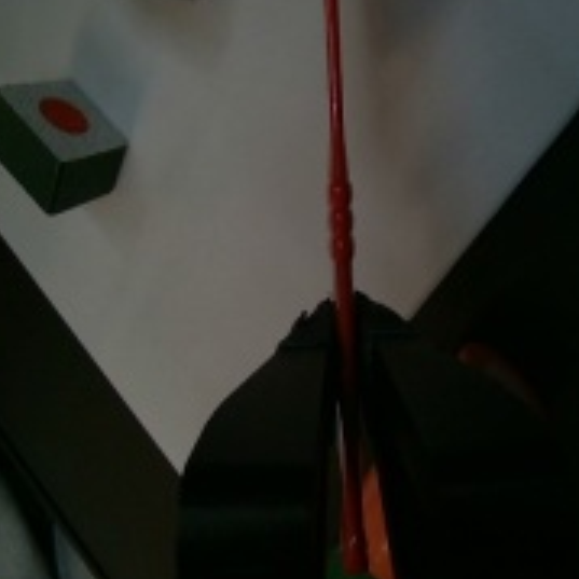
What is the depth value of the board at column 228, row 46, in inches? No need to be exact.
8
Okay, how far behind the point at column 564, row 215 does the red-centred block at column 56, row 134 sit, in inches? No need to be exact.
2
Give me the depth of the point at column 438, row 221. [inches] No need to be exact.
7
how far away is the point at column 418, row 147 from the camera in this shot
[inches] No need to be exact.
7
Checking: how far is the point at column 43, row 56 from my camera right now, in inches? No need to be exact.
9
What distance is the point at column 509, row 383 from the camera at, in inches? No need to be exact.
7
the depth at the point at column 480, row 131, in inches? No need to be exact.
6
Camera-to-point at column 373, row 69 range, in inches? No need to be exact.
7
